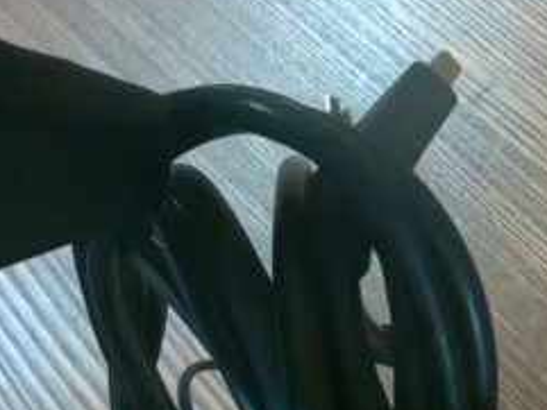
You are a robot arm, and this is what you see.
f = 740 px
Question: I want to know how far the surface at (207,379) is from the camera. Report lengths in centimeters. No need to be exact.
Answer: 28

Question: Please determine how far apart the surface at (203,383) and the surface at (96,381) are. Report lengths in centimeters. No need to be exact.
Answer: 5

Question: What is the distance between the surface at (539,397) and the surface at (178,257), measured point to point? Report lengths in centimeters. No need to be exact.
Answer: 18

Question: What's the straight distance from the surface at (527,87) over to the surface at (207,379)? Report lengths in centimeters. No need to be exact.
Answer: 16

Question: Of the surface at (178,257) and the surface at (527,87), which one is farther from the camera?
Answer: surface at (527,87)

